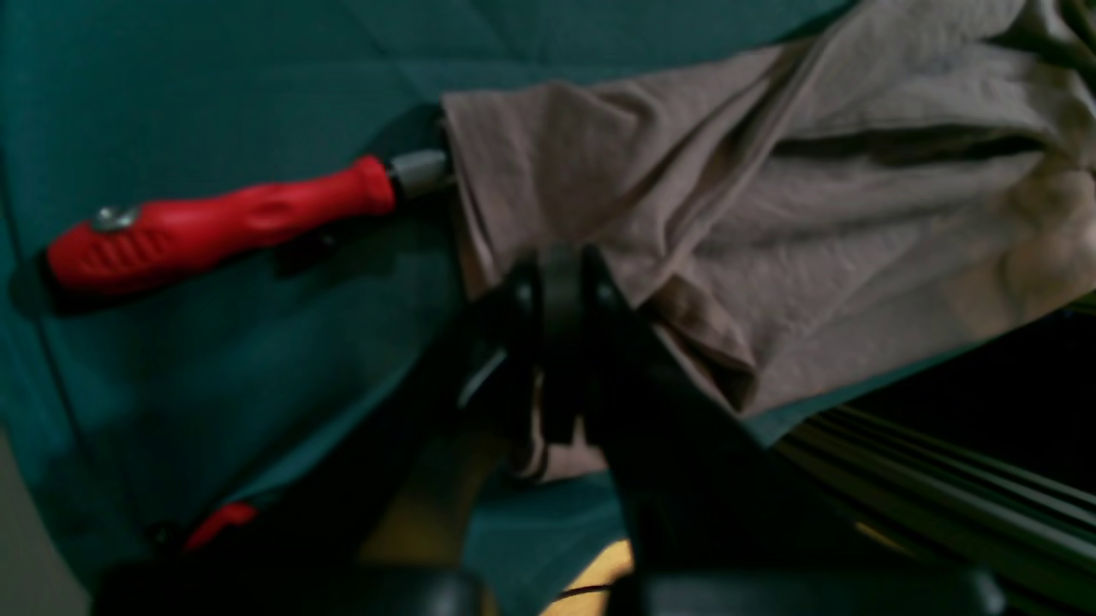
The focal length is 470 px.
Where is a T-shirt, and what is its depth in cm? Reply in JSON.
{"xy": [771, 222], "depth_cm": 19.7}
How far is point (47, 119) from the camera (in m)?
0.111
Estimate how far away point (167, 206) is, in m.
0.116
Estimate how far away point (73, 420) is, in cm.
12.3
